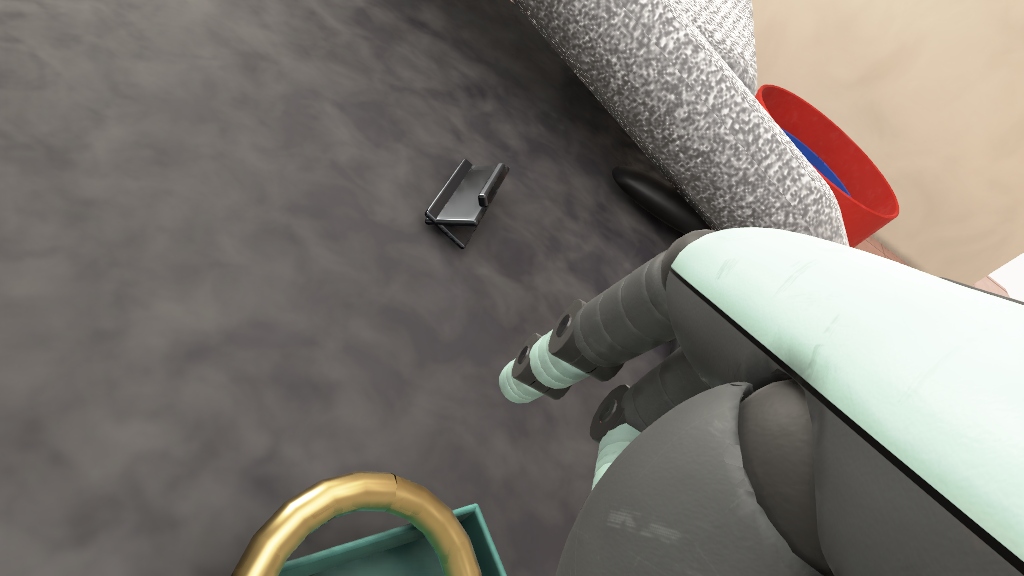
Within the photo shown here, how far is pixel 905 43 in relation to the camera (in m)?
3.103

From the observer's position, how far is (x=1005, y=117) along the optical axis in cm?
317.7

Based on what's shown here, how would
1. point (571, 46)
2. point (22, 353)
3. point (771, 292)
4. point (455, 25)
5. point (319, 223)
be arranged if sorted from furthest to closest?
point (455, 25) > point (571, 46) > point (319, 223) > point (22, 353) > point (771, 292)

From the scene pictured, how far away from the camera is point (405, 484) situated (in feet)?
1.048

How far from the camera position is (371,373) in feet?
1.373

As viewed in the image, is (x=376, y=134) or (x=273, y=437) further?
(x=376, y=134)

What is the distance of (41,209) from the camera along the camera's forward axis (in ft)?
1.212

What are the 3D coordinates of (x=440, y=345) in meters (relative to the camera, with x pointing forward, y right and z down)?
(0.463, -0.050, 0.040)

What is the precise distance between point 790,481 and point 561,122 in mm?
734

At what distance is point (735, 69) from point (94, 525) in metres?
0.672

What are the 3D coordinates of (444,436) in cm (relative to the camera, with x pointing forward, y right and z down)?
(41.9, -4.3, 9.4)

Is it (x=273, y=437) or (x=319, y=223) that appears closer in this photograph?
(x=273, y=437)

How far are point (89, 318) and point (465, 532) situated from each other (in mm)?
225

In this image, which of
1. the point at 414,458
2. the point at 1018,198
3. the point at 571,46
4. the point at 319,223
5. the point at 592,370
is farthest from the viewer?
the point at 1018,198

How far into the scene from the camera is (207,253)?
40.9cm

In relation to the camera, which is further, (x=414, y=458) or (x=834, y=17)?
(x=834, y=17)

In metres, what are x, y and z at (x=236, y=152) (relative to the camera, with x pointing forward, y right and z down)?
(0.473, -0.197, -0.097)

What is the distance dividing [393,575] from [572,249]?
1.168 ft

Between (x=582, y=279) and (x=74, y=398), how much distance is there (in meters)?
0.399

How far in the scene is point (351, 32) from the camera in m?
0.650

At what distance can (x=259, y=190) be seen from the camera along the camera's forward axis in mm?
462

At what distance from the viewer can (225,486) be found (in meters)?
0.331

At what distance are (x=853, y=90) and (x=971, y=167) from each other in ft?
2.412
